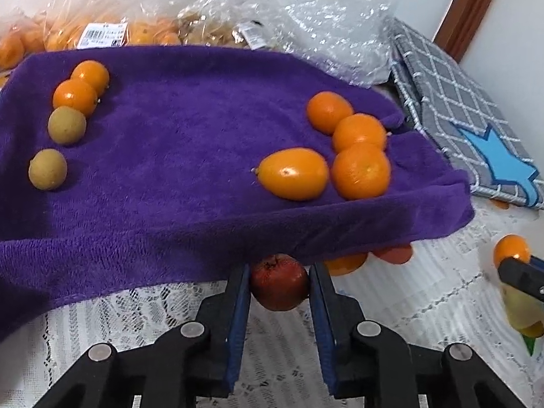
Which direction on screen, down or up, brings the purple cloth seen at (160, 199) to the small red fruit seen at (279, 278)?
Down
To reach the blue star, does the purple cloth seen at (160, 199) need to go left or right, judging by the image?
Right
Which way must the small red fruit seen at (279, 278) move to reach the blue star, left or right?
Right
